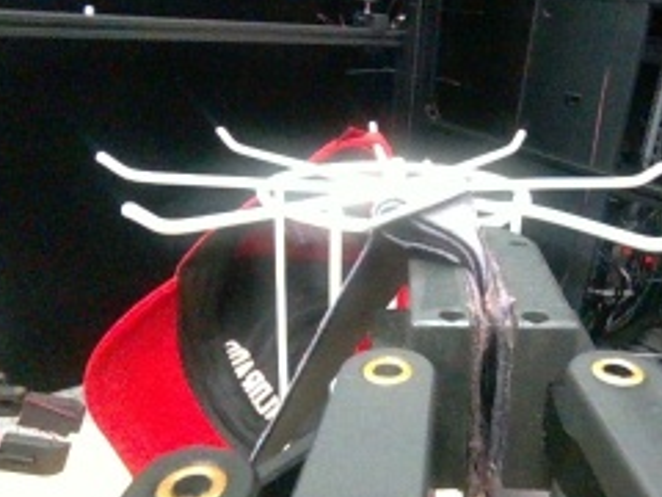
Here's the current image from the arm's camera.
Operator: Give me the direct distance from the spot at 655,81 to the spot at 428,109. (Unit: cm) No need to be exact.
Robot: Best guess: 78 centimetres.
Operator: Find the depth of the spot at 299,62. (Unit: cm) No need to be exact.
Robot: Roughly 150 centimetres from the viewpoint.
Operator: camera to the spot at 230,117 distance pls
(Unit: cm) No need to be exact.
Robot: Somewhere near 147 centimetres.
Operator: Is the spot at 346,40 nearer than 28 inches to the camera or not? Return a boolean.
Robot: False
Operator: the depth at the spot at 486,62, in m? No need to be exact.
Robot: Depth: 1.45 metres.
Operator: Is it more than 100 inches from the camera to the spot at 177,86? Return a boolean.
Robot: False
